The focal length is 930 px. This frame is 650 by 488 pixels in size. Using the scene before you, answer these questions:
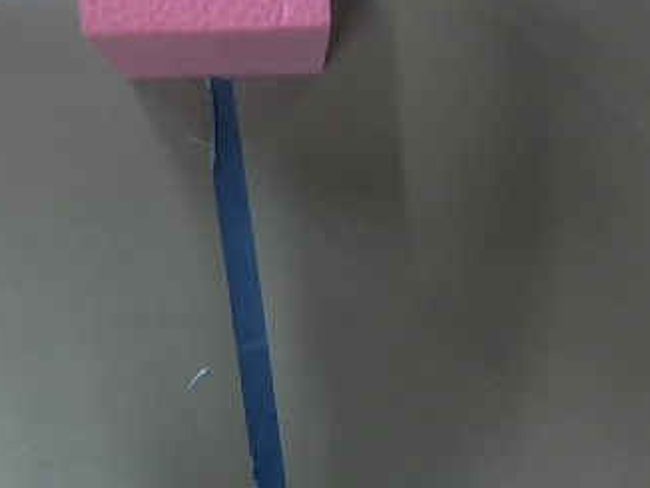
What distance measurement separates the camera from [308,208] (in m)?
0.297

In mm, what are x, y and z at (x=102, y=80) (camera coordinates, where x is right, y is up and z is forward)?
(-69, 50, 294)

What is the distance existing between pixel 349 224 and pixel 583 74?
8.5 cm

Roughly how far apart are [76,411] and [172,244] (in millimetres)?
63

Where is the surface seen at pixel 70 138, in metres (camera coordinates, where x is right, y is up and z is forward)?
(-0.079, 0.033, 0.294)

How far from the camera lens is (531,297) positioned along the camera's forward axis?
0.979 ft

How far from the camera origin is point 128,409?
11.75 inches

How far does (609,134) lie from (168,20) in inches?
5.47

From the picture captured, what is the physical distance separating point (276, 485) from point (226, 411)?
0.097 feet

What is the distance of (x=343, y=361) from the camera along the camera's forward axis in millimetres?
299

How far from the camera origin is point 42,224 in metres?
0.295

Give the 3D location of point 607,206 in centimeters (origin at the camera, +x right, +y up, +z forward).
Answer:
(8.9, 1.2, 29.6)

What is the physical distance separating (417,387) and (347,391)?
23 mm

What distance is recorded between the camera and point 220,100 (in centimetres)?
29.5

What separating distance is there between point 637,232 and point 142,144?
0.518ft

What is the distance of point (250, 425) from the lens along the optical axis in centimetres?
30.0

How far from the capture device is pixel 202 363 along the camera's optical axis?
29.9cm

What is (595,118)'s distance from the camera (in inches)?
11.60
